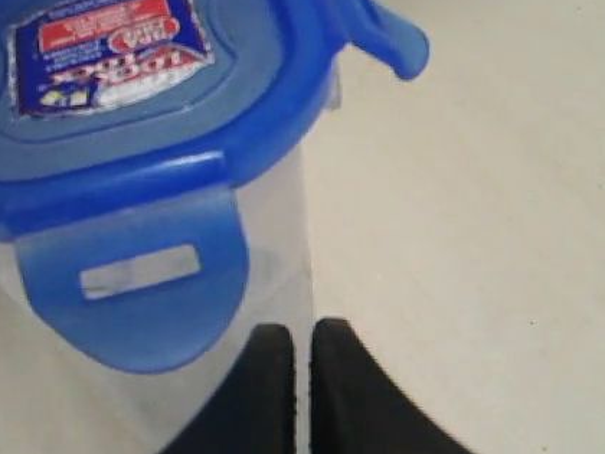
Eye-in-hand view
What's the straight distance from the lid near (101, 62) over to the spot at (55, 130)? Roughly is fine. About 18 mm
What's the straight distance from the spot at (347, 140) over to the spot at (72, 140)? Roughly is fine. About 249 mm
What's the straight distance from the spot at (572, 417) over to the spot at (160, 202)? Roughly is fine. About 207 mm
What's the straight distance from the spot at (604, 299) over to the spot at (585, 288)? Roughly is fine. About 8 mm
